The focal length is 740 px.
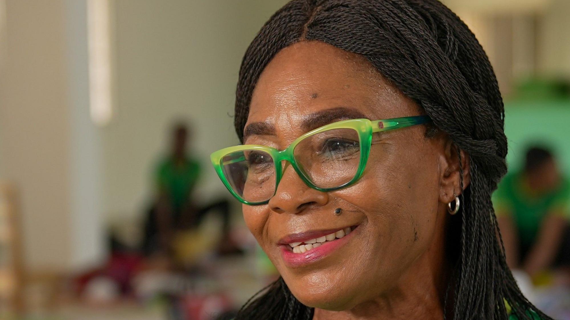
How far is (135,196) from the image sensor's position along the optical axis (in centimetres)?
975

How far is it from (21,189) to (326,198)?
5.60 m

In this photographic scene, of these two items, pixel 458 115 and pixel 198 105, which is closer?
pixel 458 115

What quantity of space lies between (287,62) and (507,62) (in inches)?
445

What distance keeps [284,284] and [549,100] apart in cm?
755

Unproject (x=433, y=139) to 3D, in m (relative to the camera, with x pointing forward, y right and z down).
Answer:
(1.09, 0.22, -0.03)

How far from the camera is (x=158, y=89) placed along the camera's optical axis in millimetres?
10078

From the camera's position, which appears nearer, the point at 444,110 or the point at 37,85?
the point at 444,110

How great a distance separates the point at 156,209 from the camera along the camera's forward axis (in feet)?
21.3

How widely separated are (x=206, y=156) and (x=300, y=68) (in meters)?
10.1

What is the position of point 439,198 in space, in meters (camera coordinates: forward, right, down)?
(1.13, 0.24, 0.06)

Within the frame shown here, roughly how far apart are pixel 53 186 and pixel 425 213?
17.7 feet

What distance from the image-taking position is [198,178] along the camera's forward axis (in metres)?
6.56

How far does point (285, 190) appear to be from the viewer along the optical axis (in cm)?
104

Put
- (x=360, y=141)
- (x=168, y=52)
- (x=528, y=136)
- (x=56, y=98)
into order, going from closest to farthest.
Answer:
(x=360, y=141), (x=56, y=98), (x=528, y=136), (x=168, y=52)

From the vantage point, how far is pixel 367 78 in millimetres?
1057

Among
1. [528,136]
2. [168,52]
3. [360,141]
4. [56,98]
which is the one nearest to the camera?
[360,141]

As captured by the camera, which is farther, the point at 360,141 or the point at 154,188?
the point at 154,188

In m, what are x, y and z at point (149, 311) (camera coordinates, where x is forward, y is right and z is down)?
(5.18, -0.95, 1.06)

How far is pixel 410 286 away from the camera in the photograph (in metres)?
1.13

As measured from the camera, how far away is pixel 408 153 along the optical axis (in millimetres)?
1054

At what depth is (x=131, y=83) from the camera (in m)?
9.55

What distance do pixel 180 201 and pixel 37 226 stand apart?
3.97 feet
